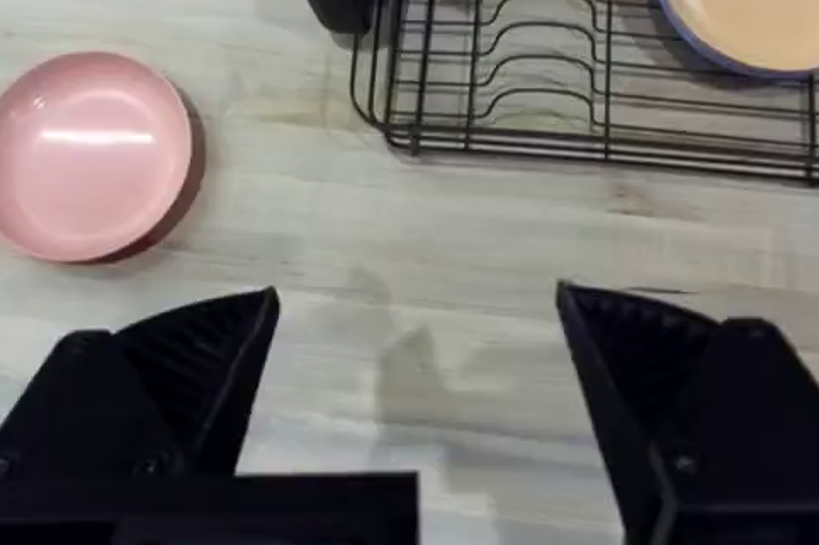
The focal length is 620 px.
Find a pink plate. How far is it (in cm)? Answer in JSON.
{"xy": [85, 138], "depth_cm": 51.8}
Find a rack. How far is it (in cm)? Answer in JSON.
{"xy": [508, 70], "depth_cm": 52.0}
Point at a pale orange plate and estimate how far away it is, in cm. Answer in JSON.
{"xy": [784, 5], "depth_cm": 49.1}
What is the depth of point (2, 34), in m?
0.540
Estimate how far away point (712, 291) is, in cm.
47.7
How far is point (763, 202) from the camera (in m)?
0.490
